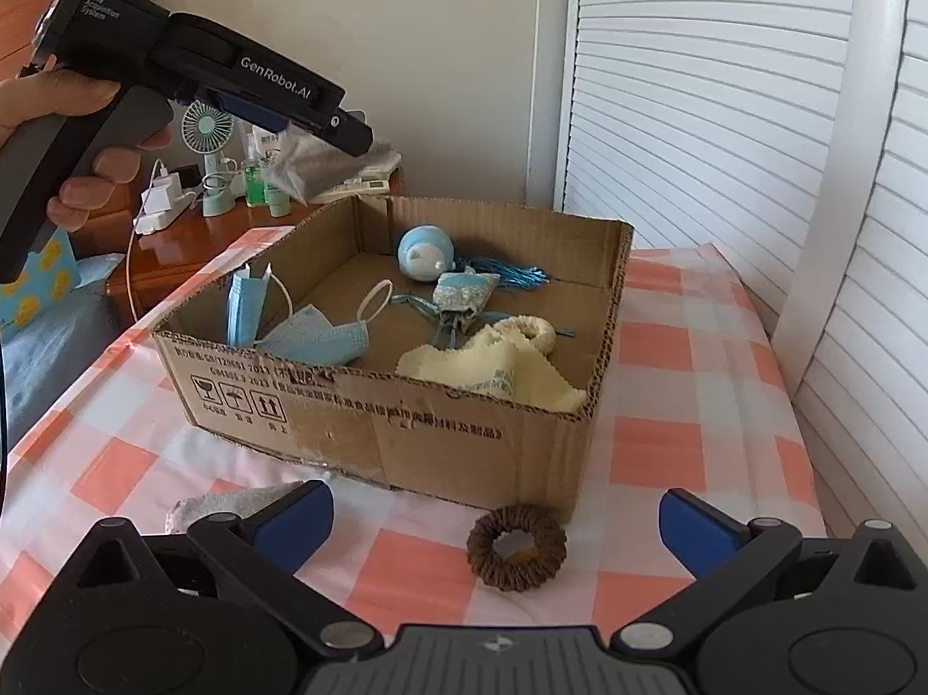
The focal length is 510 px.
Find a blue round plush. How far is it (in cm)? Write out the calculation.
Location: (424, 252)
Edges: (396, 253), (454, 253)
Apparent size = 454 − 396 = 58 px
True size ≈ 4.7 cm
Distance from the camera = focal length × true size / apparent size = 510 × 4.7 / 58 = 41.3 cm
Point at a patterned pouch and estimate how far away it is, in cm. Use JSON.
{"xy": [465, 296], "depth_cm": 35.8}
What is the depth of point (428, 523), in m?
0.25
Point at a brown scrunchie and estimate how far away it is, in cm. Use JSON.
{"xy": [516, 548], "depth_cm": 23.6}
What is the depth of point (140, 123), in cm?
15.4
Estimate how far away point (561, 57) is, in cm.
87.2
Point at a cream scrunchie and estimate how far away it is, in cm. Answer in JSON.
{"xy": [533, 333], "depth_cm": 34.3}
